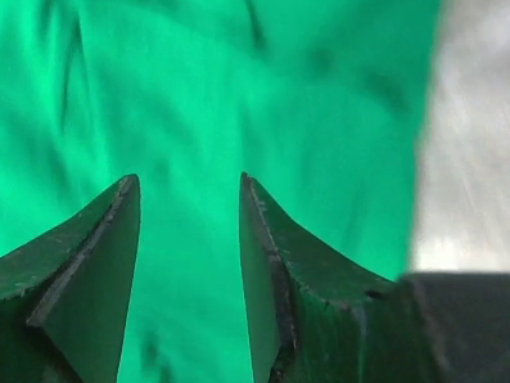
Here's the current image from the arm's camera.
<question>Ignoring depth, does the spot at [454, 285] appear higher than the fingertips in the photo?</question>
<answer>no</answer>
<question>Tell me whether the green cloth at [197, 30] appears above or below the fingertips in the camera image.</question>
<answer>above</answer>
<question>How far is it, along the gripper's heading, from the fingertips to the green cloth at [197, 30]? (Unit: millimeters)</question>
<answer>80 mm</answer>
